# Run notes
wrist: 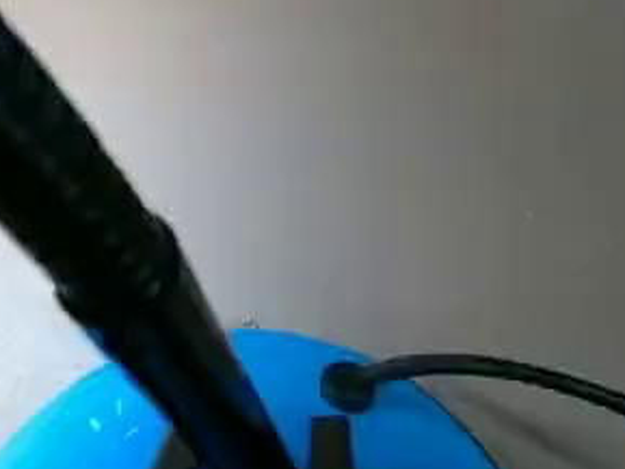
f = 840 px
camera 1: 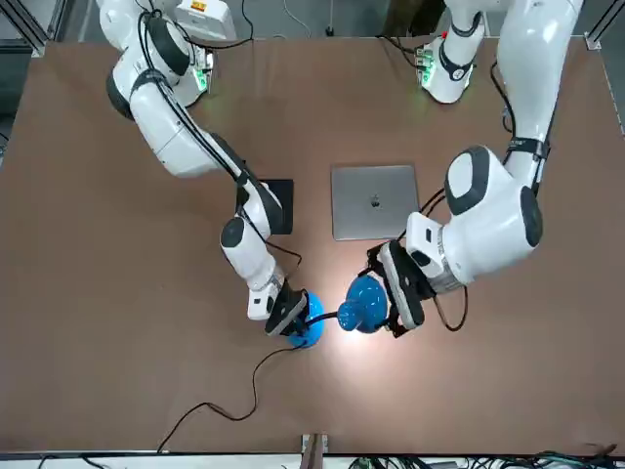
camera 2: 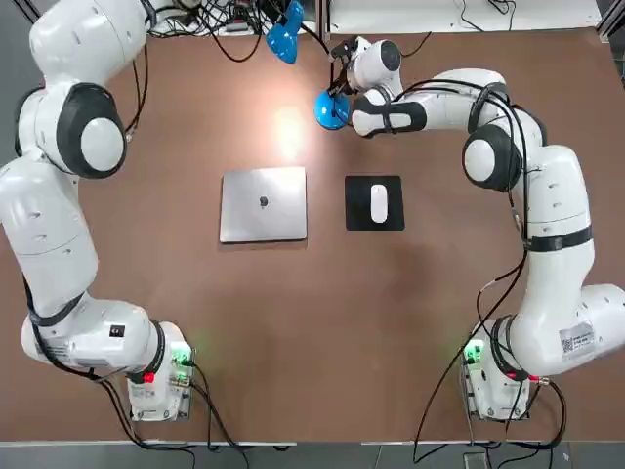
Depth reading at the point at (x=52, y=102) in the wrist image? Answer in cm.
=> Around 6.1 centimetres.
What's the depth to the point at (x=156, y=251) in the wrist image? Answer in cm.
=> Around 7.3 centimetres.
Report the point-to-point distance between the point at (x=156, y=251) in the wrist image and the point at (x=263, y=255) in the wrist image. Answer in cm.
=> Around 14.9 centimetres.
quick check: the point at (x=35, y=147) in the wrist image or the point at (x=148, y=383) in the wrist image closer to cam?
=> The point at (x=35, y=147) in the wrist image.
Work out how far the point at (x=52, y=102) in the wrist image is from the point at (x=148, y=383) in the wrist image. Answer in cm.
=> Around 3.8 centimetres.
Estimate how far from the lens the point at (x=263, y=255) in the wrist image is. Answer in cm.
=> Around 22.2 centimetres.
